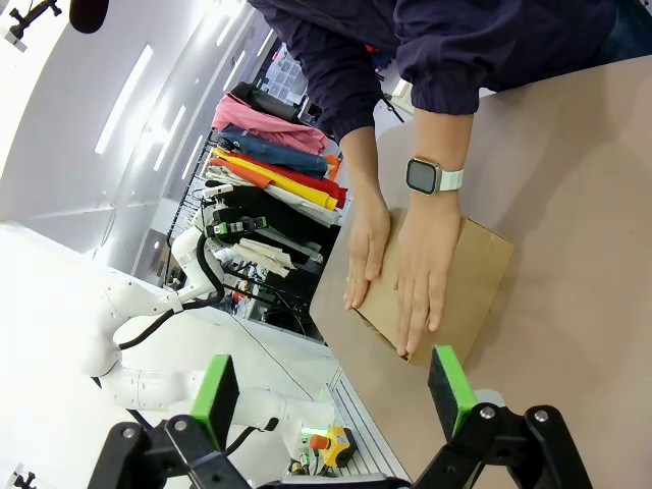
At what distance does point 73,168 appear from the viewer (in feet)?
8.310

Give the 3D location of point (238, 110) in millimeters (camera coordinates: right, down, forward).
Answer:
(-513, -824, 2011)

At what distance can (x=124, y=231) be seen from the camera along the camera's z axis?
4.612 metres

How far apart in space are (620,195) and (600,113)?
0.385 feet

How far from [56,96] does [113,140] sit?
130.3cm

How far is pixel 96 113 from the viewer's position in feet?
8.347

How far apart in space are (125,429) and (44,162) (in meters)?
2.844

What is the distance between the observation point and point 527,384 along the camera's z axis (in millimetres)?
325

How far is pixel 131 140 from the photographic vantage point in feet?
11.936

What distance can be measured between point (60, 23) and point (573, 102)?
2.543m

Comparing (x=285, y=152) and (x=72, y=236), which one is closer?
(x=285, y=152)

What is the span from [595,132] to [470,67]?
0.567 feet

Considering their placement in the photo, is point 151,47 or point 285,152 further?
point 151,47

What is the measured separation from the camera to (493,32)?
297 millimetres

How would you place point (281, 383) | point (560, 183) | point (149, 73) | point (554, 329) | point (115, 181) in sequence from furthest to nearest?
point (115, 181)
point (149, 73)
point (281, 383)
point (560, 183)
point (554, 329)

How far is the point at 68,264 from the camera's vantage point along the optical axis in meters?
1.661

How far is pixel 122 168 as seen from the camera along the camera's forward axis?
3.715 meters

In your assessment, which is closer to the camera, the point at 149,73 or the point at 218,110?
the point at 218,110

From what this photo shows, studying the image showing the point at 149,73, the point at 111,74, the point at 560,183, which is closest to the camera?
the point at 560,183

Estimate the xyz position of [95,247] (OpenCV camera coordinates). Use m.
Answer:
(-2.651, -0.052, 3.660)

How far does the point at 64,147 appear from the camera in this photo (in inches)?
88.75

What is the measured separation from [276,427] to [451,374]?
0.906m

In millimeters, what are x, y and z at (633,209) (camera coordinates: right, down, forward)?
(293, -40, 265)
